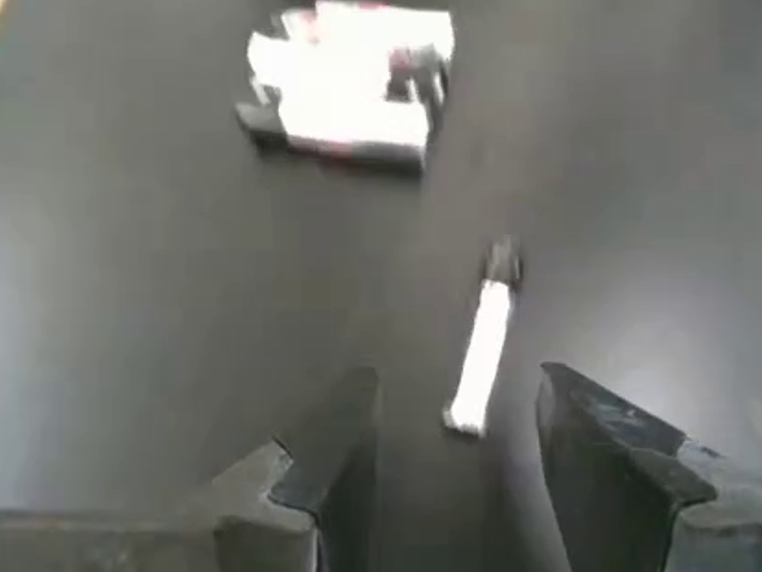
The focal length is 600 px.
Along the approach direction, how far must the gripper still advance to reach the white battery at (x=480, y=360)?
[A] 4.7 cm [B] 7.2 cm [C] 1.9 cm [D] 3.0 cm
[D]
